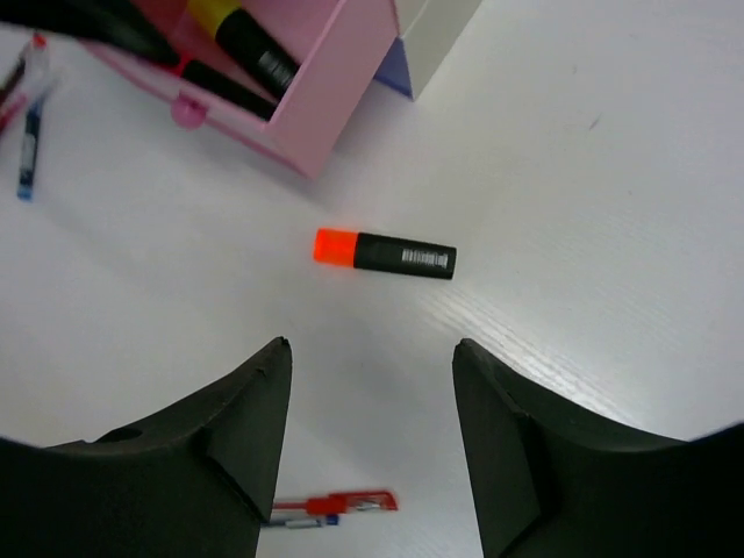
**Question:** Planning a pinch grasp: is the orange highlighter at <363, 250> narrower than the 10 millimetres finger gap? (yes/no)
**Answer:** No

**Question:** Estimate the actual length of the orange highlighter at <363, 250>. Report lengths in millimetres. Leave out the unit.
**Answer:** 103

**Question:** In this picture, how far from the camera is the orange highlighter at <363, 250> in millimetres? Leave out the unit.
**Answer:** 334

